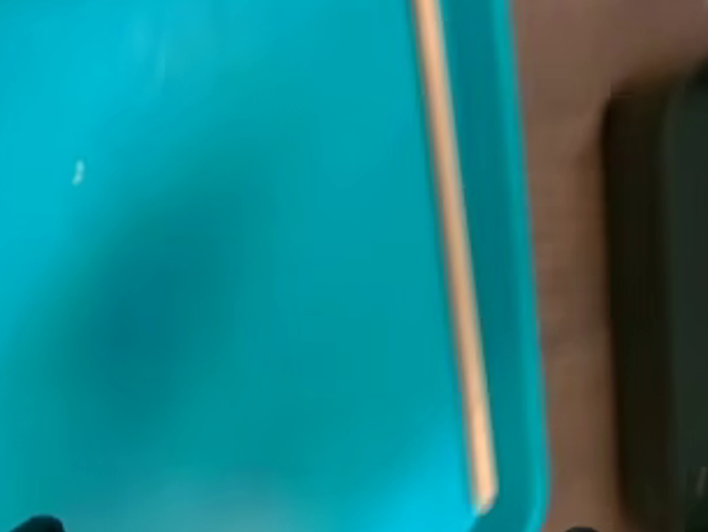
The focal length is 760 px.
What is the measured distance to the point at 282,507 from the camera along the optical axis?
248 mm

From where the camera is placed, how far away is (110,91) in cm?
21.6

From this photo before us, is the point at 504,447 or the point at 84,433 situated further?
the point at 504,447

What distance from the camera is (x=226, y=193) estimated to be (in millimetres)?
228

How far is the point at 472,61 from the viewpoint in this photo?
9.29 inches

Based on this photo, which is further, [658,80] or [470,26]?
[658,80]

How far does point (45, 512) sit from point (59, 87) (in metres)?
0.130

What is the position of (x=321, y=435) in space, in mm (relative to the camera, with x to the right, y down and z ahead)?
(-11, 56, 247)

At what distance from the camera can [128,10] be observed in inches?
8.44

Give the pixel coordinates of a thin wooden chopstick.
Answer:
[449,221]

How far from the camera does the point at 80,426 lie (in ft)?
0.747

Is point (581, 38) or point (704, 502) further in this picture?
point (704, 502)

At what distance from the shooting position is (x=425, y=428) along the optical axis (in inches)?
10.08

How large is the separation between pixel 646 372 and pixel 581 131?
0.278 ft

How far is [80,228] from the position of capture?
219 millimetres

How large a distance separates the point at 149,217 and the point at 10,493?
0.096m

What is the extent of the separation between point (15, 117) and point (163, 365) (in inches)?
3.33

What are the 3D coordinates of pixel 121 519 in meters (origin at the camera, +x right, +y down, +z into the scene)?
(-0.075, 0.081, 0.235)
